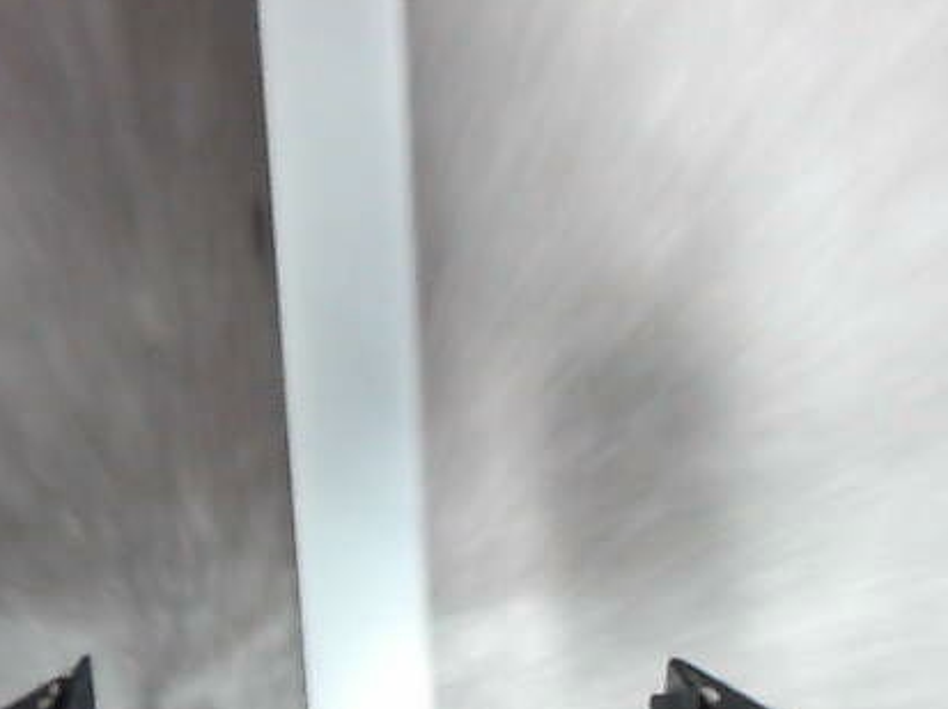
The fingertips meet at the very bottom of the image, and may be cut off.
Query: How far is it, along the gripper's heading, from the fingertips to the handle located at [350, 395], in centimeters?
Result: 3.2
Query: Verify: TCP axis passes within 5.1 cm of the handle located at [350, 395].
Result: Yes.
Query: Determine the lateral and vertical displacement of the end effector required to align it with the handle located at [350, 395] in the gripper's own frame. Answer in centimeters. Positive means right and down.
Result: (-0.4, -3.1)
